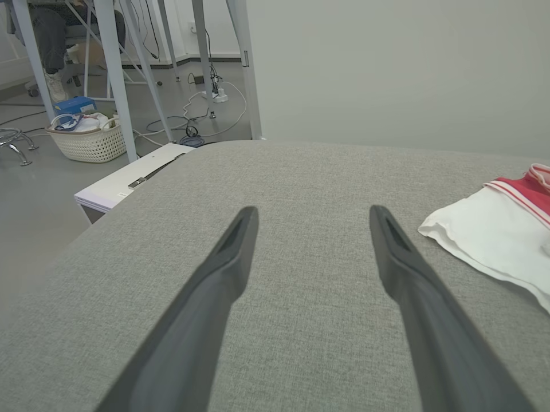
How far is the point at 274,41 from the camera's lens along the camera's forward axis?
599 millimetres

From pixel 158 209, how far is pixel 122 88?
0.849m

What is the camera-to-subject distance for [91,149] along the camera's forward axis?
124.3 centimetres

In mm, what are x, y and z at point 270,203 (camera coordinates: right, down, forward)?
(-5, -3, 312)

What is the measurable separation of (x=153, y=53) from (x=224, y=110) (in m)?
1.181

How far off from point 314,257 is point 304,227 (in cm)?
3.9

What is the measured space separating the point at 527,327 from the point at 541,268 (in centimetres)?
5.4

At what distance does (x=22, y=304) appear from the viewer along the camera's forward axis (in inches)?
10.13

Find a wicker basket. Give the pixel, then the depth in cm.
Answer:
(86, 140), 122.1 cm

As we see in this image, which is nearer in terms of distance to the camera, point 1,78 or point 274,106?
point 274,106

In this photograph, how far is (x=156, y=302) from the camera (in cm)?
23.4

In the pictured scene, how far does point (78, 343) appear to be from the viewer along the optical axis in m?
0.215

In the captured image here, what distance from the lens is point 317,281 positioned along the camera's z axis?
0.225 metres

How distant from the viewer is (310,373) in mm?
177

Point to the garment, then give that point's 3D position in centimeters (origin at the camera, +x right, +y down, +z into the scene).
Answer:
[508,240], at (20.5, 3.0, 22.5)

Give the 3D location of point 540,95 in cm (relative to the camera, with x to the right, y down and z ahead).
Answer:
(52.9, -22.0, 48.7)

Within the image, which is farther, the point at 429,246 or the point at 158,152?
the point at 158,152

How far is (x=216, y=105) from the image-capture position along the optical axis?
1855 mm

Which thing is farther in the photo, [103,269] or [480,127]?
[480,127]
